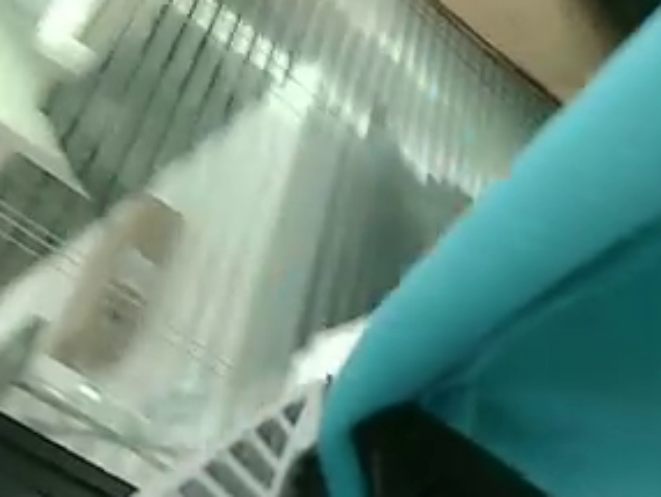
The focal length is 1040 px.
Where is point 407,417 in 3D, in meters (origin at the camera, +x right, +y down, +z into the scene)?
(0.009, 0.020, 0.125)

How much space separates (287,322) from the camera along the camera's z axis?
962 mm

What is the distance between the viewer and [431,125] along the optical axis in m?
1.229

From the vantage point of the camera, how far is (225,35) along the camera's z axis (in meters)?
1.050

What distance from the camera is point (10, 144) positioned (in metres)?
0.830

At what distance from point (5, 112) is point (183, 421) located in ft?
0.926

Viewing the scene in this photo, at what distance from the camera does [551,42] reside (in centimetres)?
133.8

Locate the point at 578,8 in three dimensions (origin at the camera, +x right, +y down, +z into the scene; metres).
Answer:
(0.333, -0.323, 1.373)

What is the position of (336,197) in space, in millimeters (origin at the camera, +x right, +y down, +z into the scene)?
(6, -52, 1071)

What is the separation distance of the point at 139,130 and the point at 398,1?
0.466m

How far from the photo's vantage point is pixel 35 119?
0.856 meters

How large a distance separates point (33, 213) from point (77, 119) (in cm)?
10.7

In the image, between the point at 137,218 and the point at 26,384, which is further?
the point at 137,218

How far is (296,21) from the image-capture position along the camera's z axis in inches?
44.50

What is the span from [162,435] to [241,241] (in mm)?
206

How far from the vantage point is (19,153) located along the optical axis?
0.835 metres

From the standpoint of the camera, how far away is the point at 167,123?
955mm

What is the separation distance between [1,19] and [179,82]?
0.565 ft

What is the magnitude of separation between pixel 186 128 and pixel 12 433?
1.276 ft
